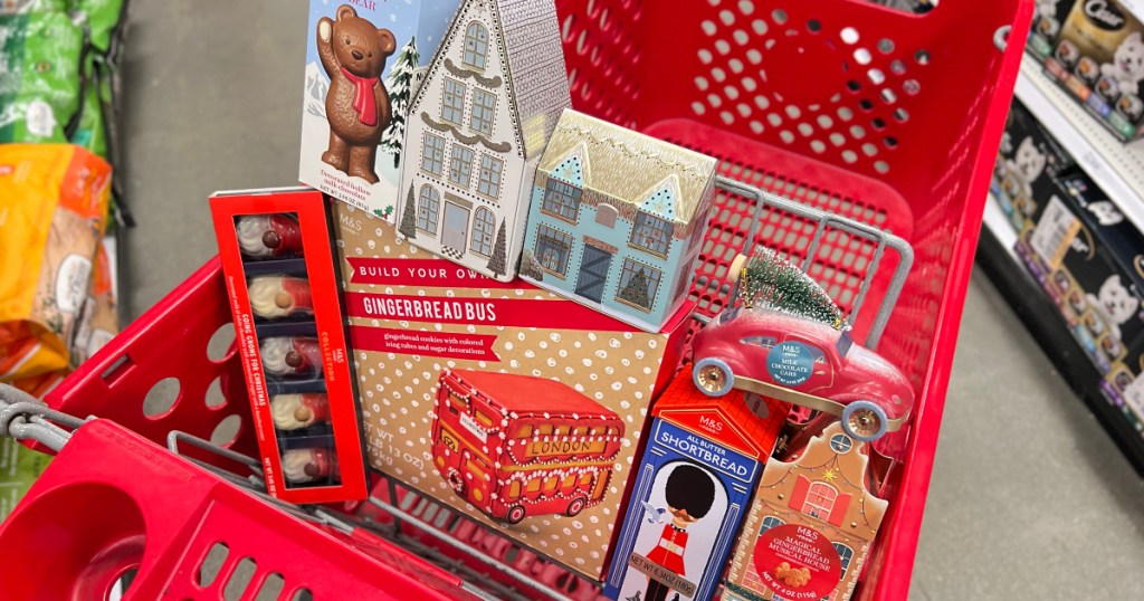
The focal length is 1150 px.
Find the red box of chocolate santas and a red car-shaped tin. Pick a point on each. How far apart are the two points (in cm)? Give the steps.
Red box of chocolate santas: at (293, 342), depth ≈ 84.0 cm
Red car-shaped tin: at (802, 369), depth ≈ 71.2 cm
Gap across the image ≈ 34.7 cm
Depth gap = 84.0 - 71.2 = 12.8 cm
Total distance = √(gap across the image² + depth gap²) = √(34.7² + 12.8²) = 37.0 cm
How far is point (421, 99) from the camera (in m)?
0.74
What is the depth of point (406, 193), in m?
0.76
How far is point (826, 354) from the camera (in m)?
0.71
